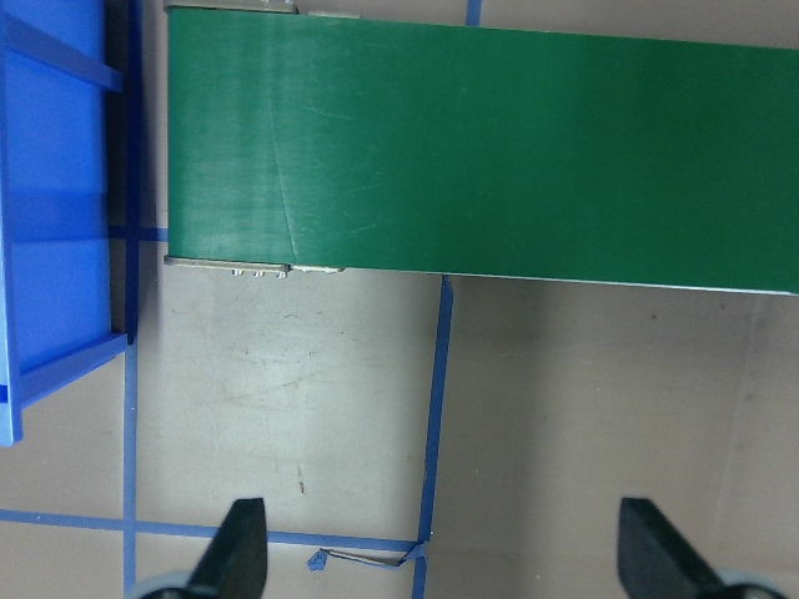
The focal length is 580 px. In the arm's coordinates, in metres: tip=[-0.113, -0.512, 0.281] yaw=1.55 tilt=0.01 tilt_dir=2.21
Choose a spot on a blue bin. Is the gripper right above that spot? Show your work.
Blue bin: at (56, 337)
Spot straight below the gripper: (418, 336)
Error right in the image: about -0.231 m
Error up in the image: about 0.016 m
Image right, in the arm's axes = (cos(yaw), sin(yaw)) = (cos(1.55), sin(1.55)) = (0.021, 1.000)
Image up, in the arm's axes = (-sin(yaw), cos(yaw)) = (-1.000, 0.021)
Move = error right * image right + error up * image up = -0.231 * (0.021, 1.000) + 0.016 * (-1.000, 0.021) = (-0.021, -0.231) m
New position = tip + move = (-0.113, -0.512) + (-0.021, -0.231) = (-0.134, -0.743) m
Length of the move = sqrt((-0.021)^2 + (-0.231)^2) = 0.232 m
Lined up (within 0.02 m)? 0.232 >= 0.02, so no
